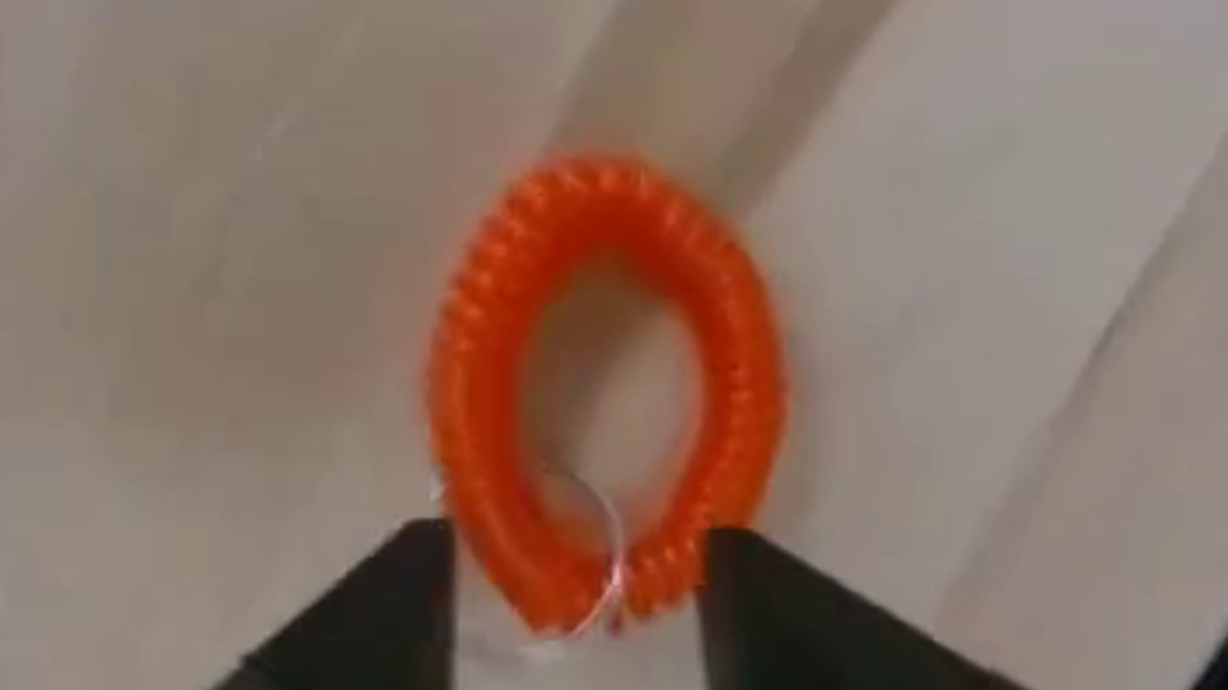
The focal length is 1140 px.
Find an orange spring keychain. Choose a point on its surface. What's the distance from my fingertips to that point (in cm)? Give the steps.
Where the fingertips would meet: at (601, 585), depth ≈ 11.0 cm
Orange spring keychain: at (593, 211), depth ≈ 13.0 cm
Ahead = object depth - fingertip depth = 13.0 - 11.0 = 2.0 cm
Right of the fingertips ≈ 0.1 cm
Down from the fingertips ≈ -3.9 cm
Total distance = √(ahead² + right² + down²) = √(2.0² + 0.1² + (-3.9)²) = 4.4 cm
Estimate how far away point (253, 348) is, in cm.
13.2
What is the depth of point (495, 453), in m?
0.130
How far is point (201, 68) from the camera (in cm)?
12.2
